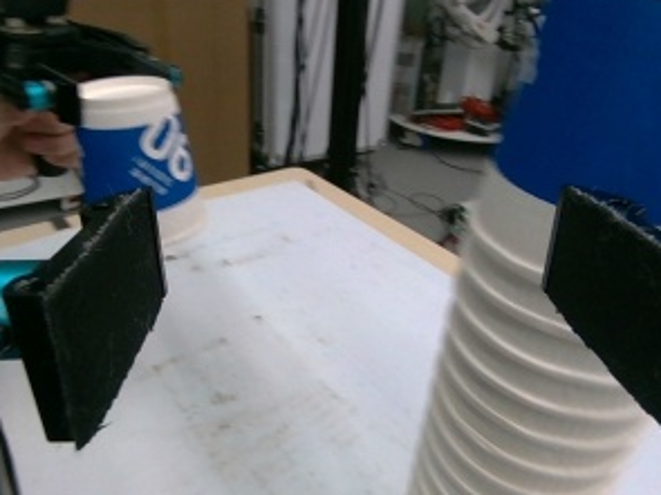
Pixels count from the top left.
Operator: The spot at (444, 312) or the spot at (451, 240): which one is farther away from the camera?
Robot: the spot at (451, 240)
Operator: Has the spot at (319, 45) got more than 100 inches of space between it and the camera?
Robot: nope
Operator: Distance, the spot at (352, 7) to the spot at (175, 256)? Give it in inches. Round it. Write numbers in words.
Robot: forty-four inches
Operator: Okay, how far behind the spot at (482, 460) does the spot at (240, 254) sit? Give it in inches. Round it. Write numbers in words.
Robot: eighteen inches
